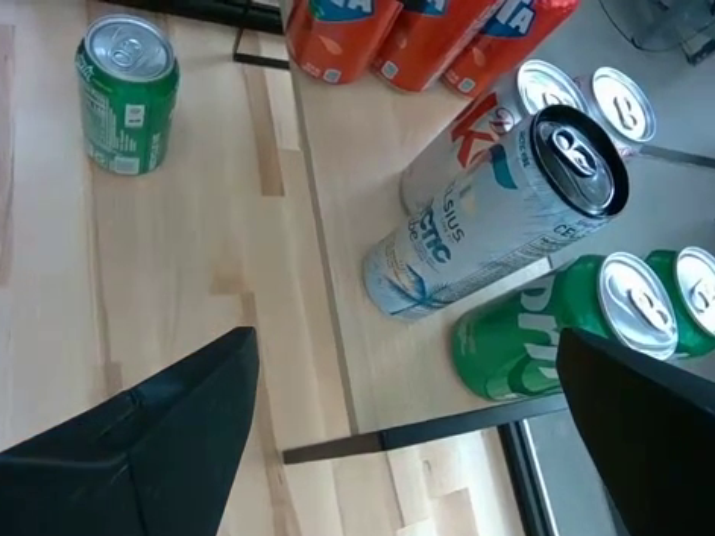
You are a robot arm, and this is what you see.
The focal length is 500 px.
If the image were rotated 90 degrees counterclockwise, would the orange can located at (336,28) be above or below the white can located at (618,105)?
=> below
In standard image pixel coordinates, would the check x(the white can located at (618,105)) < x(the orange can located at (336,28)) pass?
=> no
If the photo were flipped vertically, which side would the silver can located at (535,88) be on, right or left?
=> right
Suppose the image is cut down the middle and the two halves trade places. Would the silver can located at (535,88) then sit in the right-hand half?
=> no
